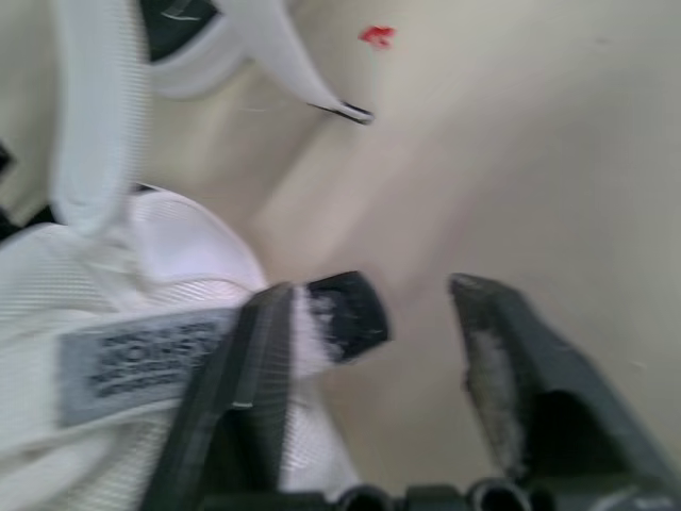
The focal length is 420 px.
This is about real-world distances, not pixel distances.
Measure point (51, 341) to point (77, 342), straight line. A rough figure will do. Tell me briefly. Answer: Point (77, 342) lies at a distance from point (51, 341) of about 7mm.
depth of point (77, 342)
A rough figure will do. Tell me briefly. Answer: The depth at point (77, 342) is 81mm.
Where along the depth axis is point (387, 145), counting from the camera? A rough figure will do. Tell me briefly. Answer: The distance between the lens and point (387, 145) is 149mm.
how far apart point (245, 438) and point (275, 332)
A rough figure will do. Tell me briefly. Answer: From point (245, 438) to point (275, 332) it is 20mm.
Point (275, 332) nearer to the lens than point (361, 216)? Yes or no? Answer: yes
